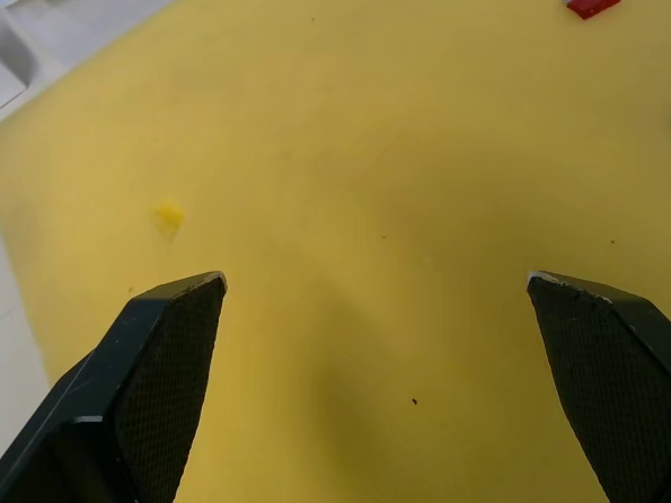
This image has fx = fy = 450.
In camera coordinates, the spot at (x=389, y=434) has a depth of twelve centimetres.
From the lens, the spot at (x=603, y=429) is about seven centimetres away.
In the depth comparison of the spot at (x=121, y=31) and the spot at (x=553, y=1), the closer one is the spot at (x=553, y=1).
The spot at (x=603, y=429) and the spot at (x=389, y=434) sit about six centimetres from each other.
